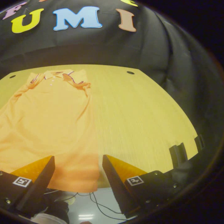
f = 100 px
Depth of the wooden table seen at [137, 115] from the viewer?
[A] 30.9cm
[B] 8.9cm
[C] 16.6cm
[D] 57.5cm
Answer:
A
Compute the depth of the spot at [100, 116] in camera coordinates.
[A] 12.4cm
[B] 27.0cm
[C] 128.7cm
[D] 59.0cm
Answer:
B
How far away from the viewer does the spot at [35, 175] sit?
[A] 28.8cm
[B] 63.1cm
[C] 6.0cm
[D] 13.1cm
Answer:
C
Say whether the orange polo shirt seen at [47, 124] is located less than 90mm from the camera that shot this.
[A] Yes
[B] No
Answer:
B
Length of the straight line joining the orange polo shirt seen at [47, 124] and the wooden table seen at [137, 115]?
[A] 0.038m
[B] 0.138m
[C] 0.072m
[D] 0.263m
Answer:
D
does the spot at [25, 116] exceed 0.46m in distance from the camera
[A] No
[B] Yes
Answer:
A
